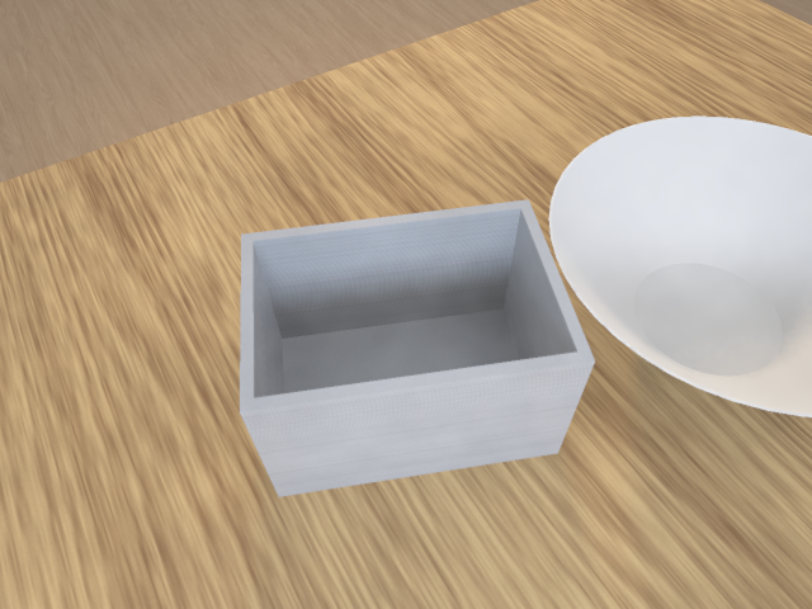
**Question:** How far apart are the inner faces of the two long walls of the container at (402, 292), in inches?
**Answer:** 3

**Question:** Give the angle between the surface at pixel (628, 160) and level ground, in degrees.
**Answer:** 50

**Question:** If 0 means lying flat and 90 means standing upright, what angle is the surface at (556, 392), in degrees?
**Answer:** 90

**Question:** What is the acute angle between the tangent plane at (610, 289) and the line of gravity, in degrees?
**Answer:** 44

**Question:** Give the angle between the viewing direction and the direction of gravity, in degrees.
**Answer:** 38

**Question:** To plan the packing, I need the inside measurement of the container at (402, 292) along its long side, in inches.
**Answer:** 4

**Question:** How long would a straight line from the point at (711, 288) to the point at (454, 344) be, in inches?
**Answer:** 5

